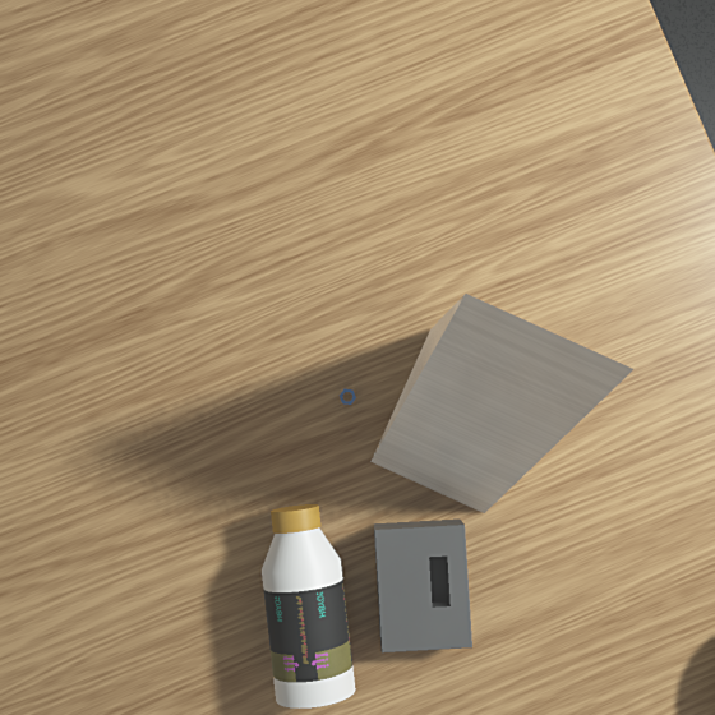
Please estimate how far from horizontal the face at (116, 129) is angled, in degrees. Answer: About 0 degrees
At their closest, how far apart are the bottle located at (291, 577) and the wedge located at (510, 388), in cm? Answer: About 4.6 centimetres
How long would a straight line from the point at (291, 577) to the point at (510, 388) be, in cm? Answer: About 18.5 centimetres
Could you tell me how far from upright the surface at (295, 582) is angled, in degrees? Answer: About 84 degrees
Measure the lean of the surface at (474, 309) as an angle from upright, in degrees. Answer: About 26 degrees
